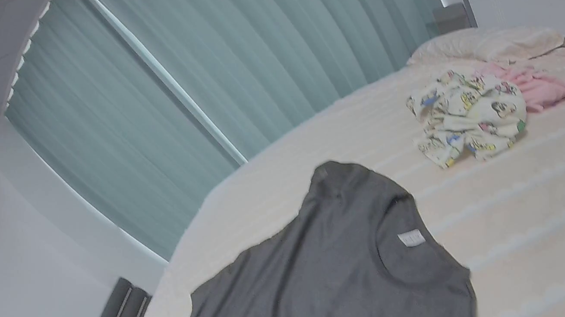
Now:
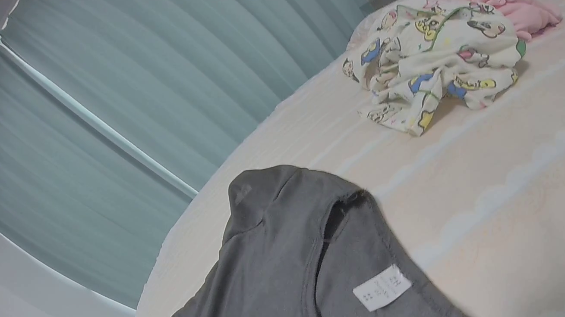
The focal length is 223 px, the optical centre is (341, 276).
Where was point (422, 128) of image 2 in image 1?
[447, 166]
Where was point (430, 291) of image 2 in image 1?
[432, 242]
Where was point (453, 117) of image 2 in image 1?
[466, 162]
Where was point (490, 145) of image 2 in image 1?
[478, 184]
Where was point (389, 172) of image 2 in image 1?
[423, 186]
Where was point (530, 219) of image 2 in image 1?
[482, 221]
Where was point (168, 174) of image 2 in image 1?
[222, 137]
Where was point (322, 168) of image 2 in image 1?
[383, 173]
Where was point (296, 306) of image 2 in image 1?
[364, 243]
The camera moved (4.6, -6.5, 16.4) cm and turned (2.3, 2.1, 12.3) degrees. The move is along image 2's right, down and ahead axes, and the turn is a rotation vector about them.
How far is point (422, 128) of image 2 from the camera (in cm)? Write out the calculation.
Same point in image 1: (447, 166)
Lens distortion: too large to triangulate
Depth by eye ≈ 18.1 cm
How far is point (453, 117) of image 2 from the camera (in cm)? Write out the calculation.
Same point in image 1: (466, 162)
Lens distortion: too large to triangulate
Depth by eye ≈ 17.1 cm
